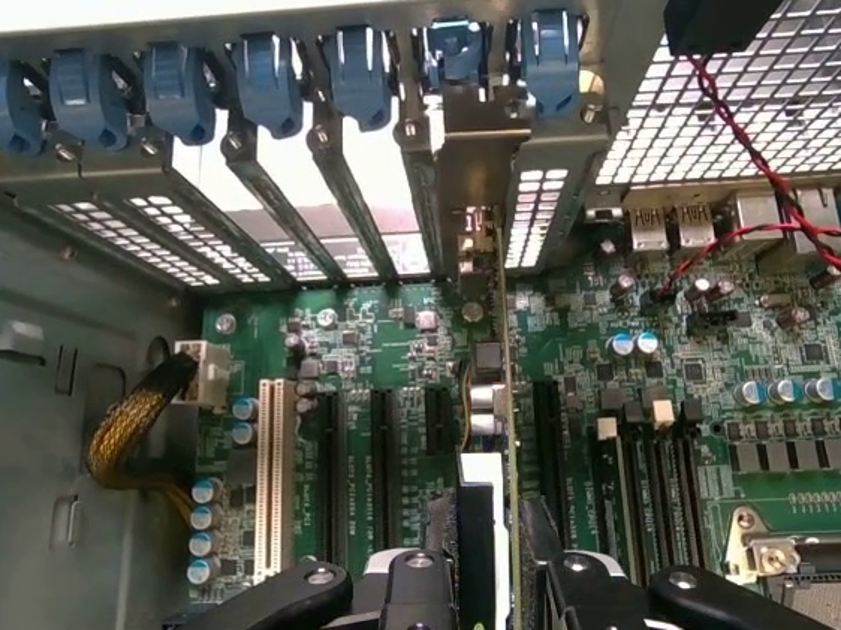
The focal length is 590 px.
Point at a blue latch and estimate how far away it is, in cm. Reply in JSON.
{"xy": [180, 106], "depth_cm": 12.6}
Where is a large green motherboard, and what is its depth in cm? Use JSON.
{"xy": [769, 413], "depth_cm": 21.7}
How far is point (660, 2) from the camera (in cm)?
11.6
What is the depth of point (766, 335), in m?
0.225
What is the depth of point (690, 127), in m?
0.171
